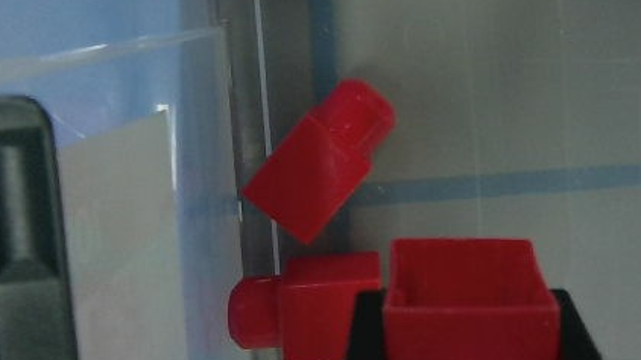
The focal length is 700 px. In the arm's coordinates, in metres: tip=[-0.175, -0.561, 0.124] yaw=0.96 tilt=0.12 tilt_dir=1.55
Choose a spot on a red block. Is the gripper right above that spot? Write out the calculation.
Red block: pixel (464, 319)
Spot straight below the gripper: (461, 332)
Offset right in the picture: about -0.003 m
Offset up in the picture: about 0.014 m
Picture right, in the arm's axes = (cos(yaw), sin(yaw)) = (cos(0.96), sin(0.96)) = (0.574, 0.819)
Picture up, in the arm's axes = (-sin(yaw), cos(yaw)) = (-0.819, 0.574)
Move = offset right * picture right + offset up * picture up = -0.003 * (0.574, 0.819) + 0.014 * (-0.819, 0.574) = (-0.013, 0.006) m
Goal = tip + move = (-0.175, -0.561) + (-0.013, 0.006) = (-0.188, -0.555) m
Length of the move = sqrt((-0.013)^2 + 0.006^2) = 0.014 m
Lined up (within 0.02 m)? 0.014 < 0.02, so yes
